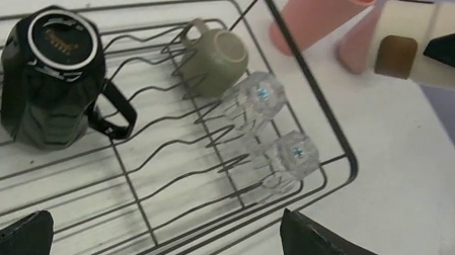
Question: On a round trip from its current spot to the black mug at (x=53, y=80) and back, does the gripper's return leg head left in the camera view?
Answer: no

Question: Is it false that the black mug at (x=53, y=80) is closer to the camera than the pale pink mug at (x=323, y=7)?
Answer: no

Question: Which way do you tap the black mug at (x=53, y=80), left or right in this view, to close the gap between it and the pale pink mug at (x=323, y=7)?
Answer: right

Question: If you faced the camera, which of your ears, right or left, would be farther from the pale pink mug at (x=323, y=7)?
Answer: right

